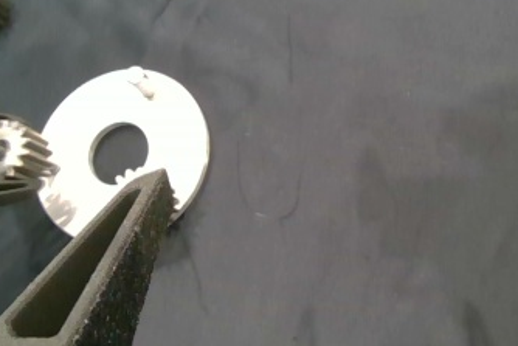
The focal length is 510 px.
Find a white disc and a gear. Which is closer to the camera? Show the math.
White disc: at (110, 104), depth: about 39.1 cm
Gear: at (10, 149), depth: about 33.1 cm
Depths: 33.1 < 39.1
Closer to the camera: gear
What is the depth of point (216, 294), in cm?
34.8
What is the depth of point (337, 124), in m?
0.364
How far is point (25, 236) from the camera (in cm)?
38.3
